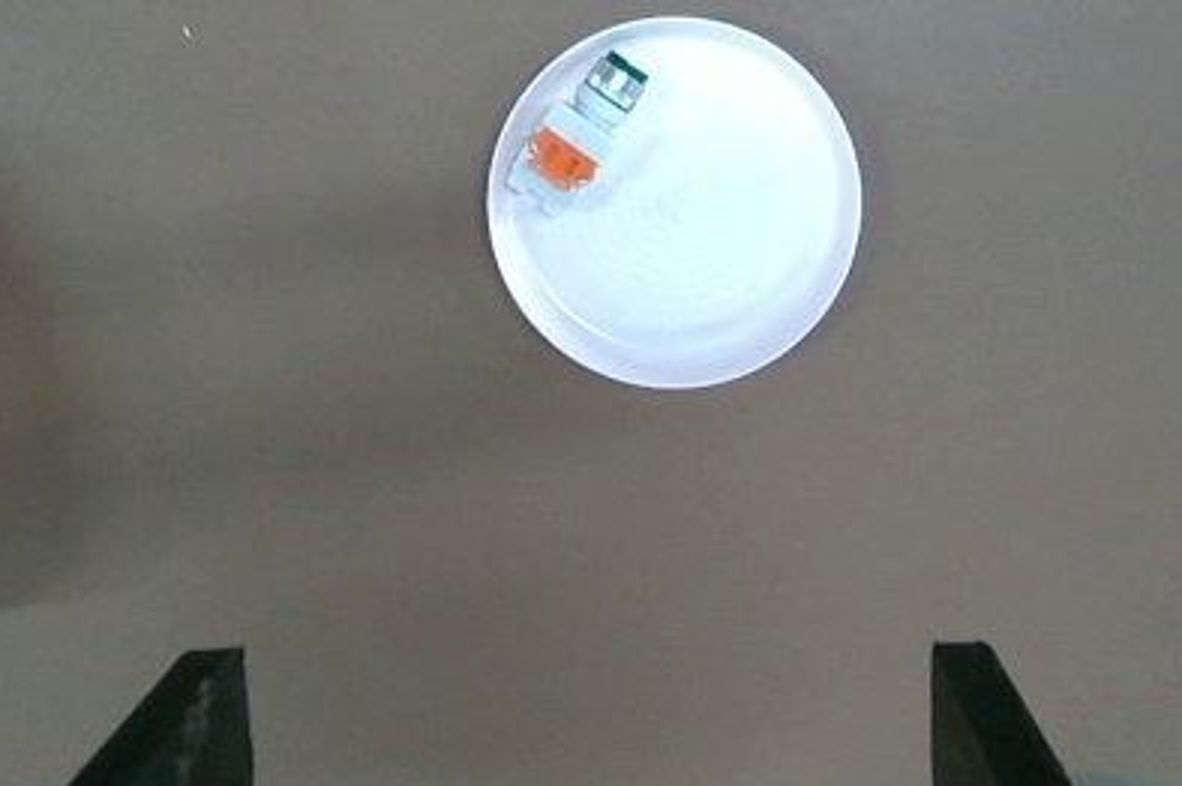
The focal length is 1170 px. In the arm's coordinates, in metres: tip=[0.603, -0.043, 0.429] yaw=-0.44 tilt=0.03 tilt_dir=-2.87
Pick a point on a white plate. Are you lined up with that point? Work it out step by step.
White plate: at (697, 262)
Going straight down, the gripper lands at: (655, 247)
Gap right in the image ≈ 0.021 m
Gap up in the image ≈ -0.008 m
Image right, in the arm's axes = (cos(yaw), sin(yaw)) = (cos(-0.44), sin(-0.44)) = (0.905, -0.426)
Image up, in the arm's axes = (-sin(yaw), cos(yaw)) = (0.426, 0.905)
Move = gap right × image right + gap up × image up = 0.021 × (0.905, -0.426) + (-0.008) × (0.426, 0.905) = (0.016, -0.016) m
Target = tip + move = (0.603, -0.043) + (0.016, -0.016) = (0.619, -0.059) m
Length of the move = √(0.016² + (-0.016)²) = 0.023 m
Lined up (within 0.02 m)? 0.023 ≥ 0.02, so no
